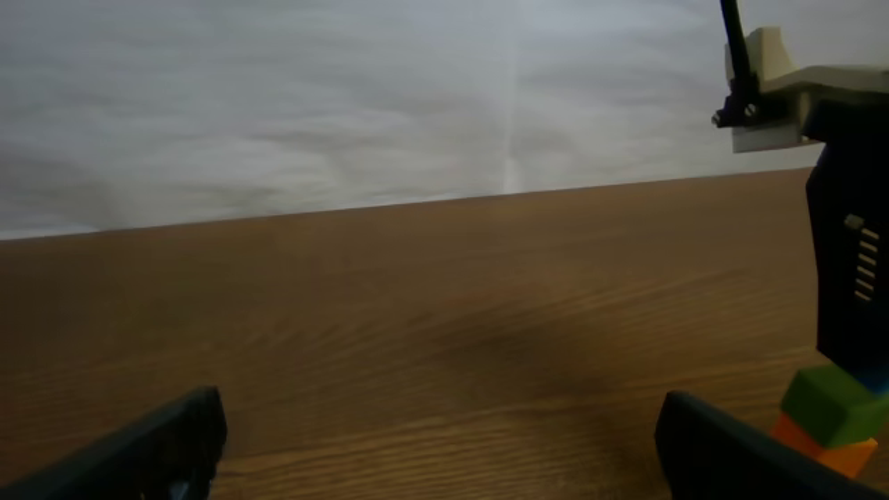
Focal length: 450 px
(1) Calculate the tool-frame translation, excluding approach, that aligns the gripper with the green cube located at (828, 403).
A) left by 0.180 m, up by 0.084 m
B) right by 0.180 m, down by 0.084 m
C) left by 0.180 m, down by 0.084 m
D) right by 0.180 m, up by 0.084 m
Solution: B) right by 0.180 m, down by 0.084 m
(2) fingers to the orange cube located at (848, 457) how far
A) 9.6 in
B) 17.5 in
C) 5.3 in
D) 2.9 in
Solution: A) 9.6 in
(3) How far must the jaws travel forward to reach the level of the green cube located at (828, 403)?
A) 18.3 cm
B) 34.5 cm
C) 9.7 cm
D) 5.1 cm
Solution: C) 9.7 cm
